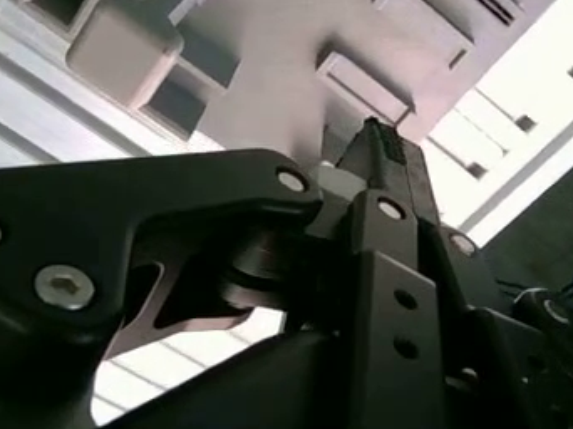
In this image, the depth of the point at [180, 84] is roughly 365 millimetres.
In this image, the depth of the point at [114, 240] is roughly 88 millimetres.
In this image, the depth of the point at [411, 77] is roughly 354 millimetres.
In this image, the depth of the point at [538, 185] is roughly 389 millimetres.
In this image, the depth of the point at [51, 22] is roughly 318 millimetres.
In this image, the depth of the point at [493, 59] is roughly 345 millimetres.
